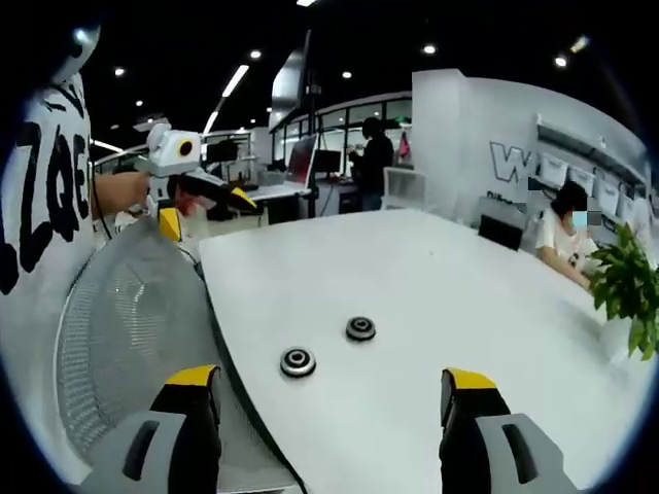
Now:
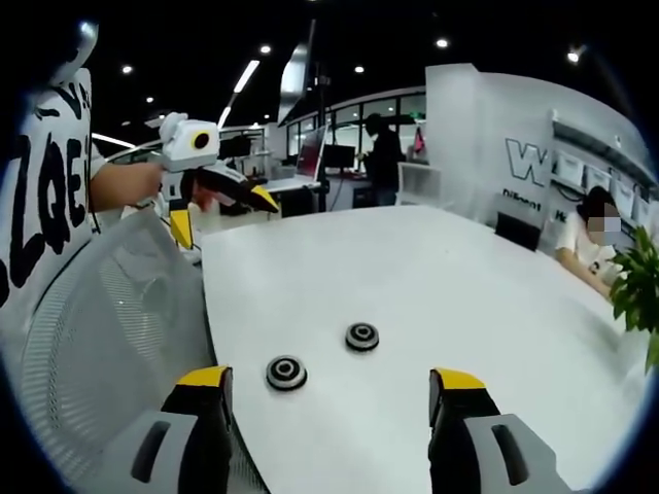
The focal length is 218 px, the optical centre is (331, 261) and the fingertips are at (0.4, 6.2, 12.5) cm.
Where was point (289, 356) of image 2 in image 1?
[300, 347]
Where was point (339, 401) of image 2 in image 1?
[346, 385]
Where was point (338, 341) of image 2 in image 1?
[339, 332]
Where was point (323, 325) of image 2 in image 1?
[325, 320]
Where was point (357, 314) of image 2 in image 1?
[354, 309]
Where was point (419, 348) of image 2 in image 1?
[415, 340]
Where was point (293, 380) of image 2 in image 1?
[304, 368]
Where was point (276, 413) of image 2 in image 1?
[291, 397]
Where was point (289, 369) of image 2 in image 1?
[301, 358]
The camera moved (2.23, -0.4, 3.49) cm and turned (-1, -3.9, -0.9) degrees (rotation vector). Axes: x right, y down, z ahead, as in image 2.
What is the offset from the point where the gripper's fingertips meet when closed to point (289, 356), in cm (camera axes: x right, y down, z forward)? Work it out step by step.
In image 1: (300, 347)
Lens distortion: small
Without the rotation = (300, 347) rotated by (1, 3.9, 0.9) degrees = (314, 342)
Parallax in x = 314 - 289 = 25 px
Pixels from centre = 314 - 331 = -17 px
Depth = (focal length * move right - pixels from centre * move ahead) / parallax = (218 * 2.23 - (-17) * 3.49) / 25 = (486.14 - (-59.33)) / 25 = 545.47 / 25 = 21.8 cm
Right of the camera ~ -4.6 cm
Down from the camera ~ 10.3 cm
Offset = (right, down, depth) - fingertips = (-4.6, 10.3, 21.8) - (0.4, 6.2, 12.5) = (-5.0, 4.1, 9.3) cm
Is that point where the fingertips would close? no
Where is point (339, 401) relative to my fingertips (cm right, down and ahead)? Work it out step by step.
In image 1: (346, 385)
Lens distortion: large, but it mostly cancels out here
Without the rotation = (346, 385) rotated by (1, 3.9, 0.9) degrees = (359, 381)
Parallax in x = 359 - 339 = 20 px
Pixels from centre = 359 - 331 = 28 px
Depth = (focal length * move right - pixels from centre * move ahead) / parallax = (218 * 2.23 - 28 * 3.49) / 20 = (486.14 - 97.72) / 20 = 388.42 / 20 = 19.4 cm
Right of the camera ~ 0.8 cm
Down from the camera ~ 14.6 cm
Offset = (right, down, depth) - fingertips = (0.8, 14.6, 19.4) - (0.4, 6.2, 12.5) = (0.4, 8.4, 6.9) cm
Is that point where the fingertips would close? no
